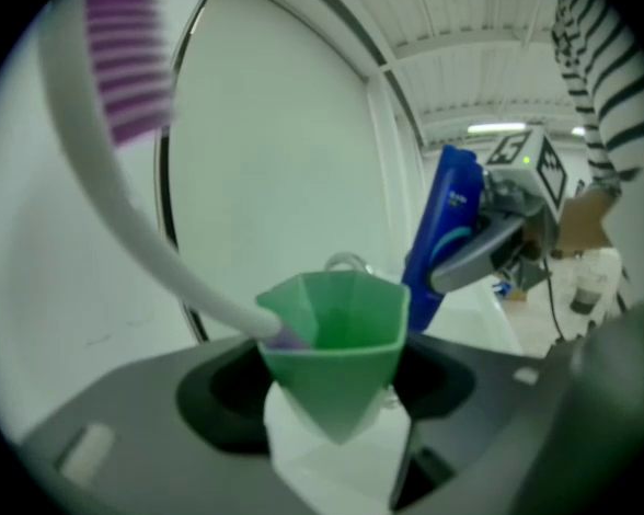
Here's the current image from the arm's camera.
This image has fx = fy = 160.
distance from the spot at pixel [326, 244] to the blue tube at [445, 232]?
0.602 m
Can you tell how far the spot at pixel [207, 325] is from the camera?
0.344 m
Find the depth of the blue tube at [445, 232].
0.123 m
